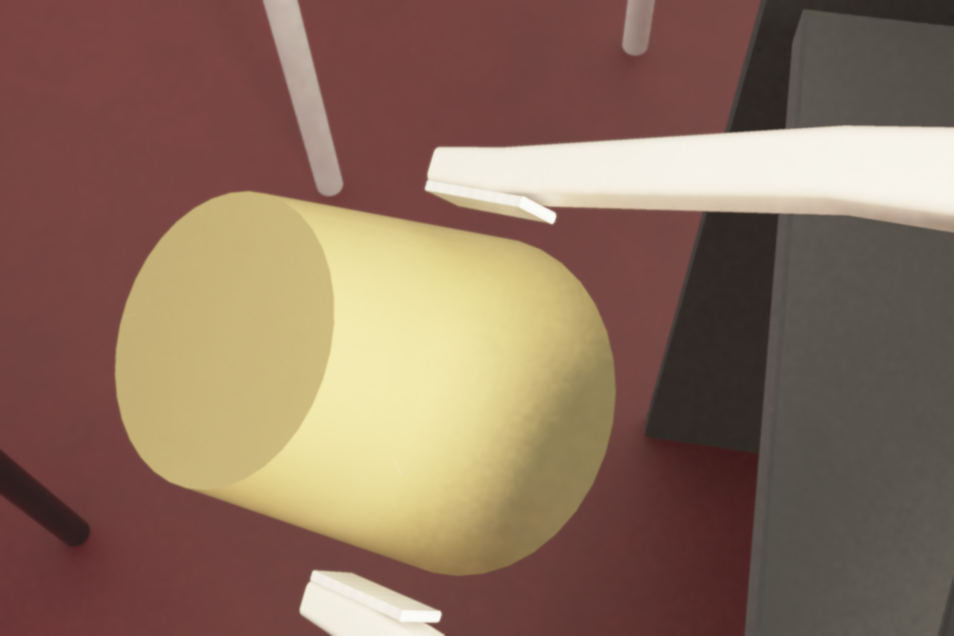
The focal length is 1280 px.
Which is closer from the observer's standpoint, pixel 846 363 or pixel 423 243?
pixel 423 243

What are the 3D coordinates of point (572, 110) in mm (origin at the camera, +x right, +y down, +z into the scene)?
(105, -229, 1411)

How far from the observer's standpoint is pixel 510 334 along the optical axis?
246 mm

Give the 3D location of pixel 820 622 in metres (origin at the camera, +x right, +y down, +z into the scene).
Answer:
(0.123, 0.109, 0.458)

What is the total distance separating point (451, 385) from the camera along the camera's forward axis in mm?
232

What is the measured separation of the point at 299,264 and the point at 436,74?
124.4 cm

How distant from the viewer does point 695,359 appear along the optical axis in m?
1.061

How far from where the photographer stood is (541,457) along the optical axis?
253 millimetres

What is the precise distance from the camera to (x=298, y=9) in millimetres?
1103

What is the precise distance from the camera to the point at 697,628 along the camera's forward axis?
1179 millimetres

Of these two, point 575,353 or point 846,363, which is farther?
point 846,363

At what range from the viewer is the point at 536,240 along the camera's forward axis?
4.418ft

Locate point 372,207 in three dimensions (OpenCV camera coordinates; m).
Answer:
(-0.112, -0.118, 1.369)

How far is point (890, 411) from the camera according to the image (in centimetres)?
48.9

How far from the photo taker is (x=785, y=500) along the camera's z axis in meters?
0.476

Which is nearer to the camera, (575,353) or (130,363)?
(130,363)

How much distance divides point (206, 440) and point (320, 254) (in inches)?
1.53

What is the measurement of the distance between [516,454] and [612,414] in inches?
1.11

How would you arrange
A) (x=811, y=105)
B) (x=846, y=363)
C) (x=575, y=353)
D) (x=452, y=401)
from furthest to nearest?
1. (x=811, y=105)
2. (x=846, y=363)
3. (x=575, y=353)
4. (x=452, y=401)

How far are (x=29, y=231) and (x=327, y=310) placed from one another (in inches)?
49.01

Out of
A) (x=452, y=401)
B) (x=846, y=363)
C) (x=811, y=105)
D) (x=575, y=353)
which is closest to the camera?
(x=452, y=401)

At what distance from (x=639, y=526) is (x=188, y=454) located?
40.56 inches

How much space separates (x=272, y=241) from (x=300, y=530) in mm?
1035
